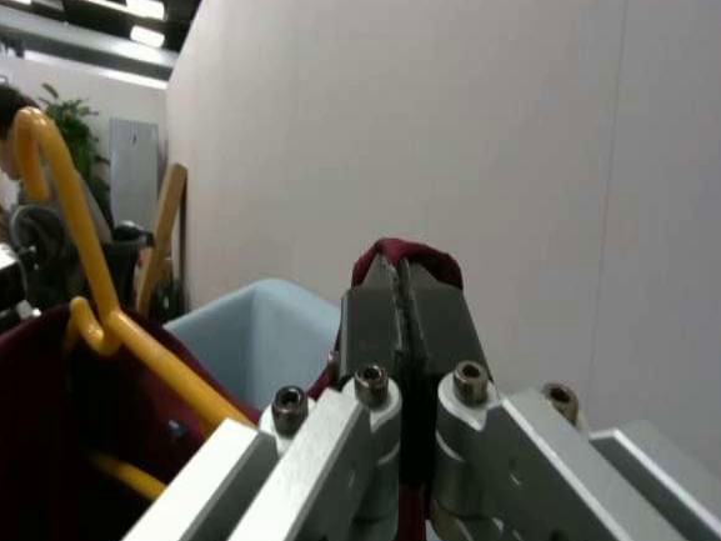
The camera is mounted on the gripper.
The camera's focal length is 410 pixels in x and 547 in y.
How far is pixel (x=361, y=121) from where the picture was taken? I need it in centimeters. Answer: 102.6 centimetres
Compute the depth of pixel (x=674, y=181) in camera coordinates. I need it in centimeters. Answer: 44.7 centimetres
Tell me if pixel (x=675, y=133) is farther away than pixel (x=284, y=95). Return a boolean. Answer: False
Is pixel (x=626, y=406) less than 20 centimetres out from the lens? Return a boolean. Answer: False
